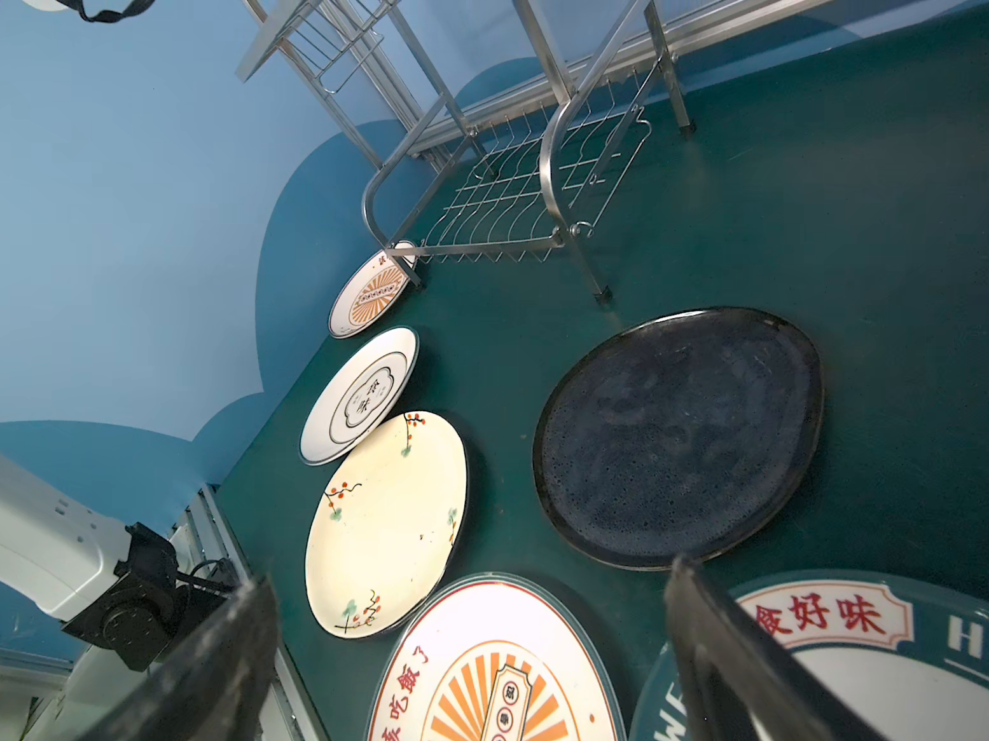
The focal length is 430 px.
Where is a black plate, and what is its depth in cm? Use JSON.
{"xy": [676, 435], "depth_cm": 28.8}
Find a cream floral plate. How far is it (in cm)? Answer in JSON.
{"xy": [392, 504], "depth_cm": 41.9}
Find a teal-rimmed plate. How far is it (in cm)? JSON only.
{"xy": [951, 673], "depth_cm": 17.0}
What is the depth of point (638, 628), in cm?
24.9
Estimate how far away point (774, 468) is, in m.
0.241
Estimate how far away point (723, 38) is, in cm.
42.7
